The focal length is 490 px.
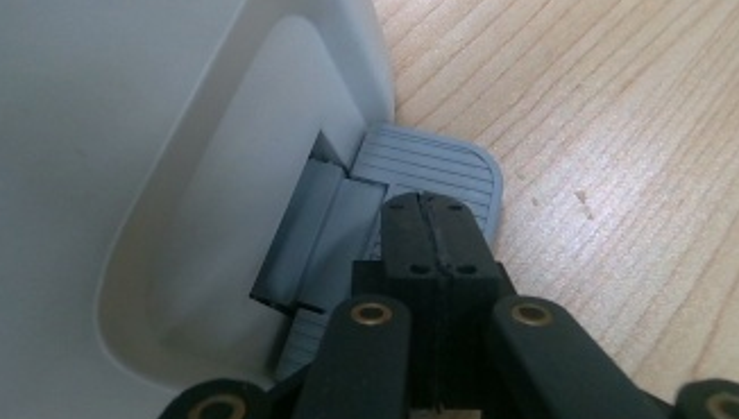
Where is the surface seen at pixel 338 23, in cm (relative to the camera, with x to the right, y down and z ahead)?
(-0.6, -3.6, 9.6)

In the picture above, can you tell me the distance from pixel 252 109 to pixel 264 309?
0.035 m

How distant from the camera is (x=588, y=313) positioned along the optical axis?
10.8 cm

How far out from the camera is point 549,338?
0.065 meters

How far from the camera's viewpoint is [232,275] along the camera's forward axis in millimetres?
90

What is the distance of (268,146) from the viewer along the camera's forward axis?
8.9 cm

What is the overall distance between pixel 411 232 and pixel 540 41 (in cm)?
8.3

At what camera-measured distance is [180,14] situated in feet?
0.207

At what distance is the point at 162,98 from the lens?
0.207 ft

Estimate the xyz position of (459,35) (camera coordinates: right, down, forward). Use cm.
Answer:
(2.7, -5.2, 14.7)

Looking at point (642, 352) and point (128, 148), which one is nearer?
point (128, 148)

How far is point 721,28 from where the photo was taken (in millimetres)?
126

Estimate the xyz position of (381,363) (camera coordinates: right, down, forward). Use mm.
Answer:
(2, 19, 60)

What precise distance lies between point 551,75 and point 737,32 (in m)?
0.046

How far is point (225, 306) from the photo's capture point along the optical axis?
83mm

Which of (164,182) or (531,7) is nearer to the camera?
(164,182)

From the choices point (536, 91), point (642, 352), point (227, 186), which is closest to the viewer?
point (227, 186)

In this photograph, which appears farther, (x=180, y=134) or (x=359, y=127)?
(x=359, y=127)

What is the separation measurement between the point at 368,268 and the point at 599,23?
10.3cm

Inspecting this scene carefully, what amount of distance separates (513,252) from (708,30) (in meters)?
0.079

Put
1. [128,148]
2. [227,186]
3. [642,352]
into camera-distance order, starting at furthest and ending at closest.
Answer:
1. [642,352]
2. [227,186]
3. [128,148]

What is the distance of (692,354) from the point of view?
100mm

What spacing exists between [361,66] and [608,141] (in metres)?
0.065
